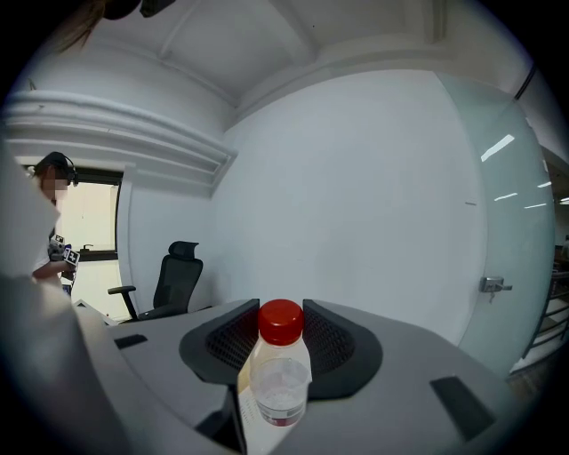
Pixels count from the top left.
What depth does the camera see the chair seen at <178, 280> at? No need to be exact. 0.97 metres.
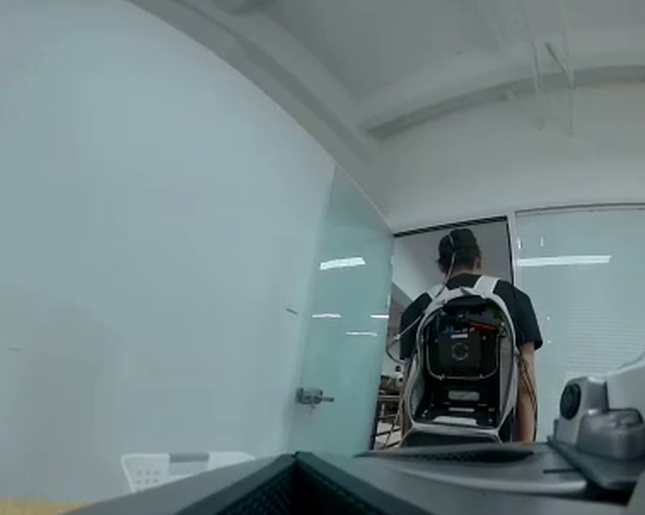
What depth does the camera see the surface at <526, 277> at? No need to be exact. 1.48 metres.
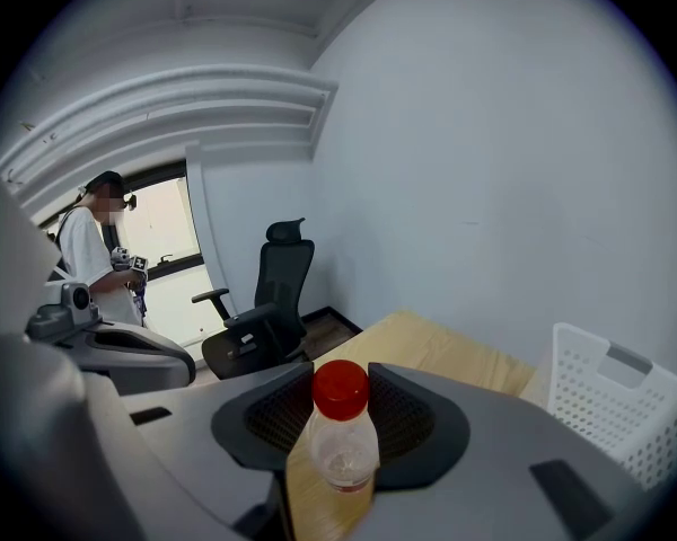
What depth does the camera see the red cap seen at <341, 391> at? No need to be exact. 0.08 metres.
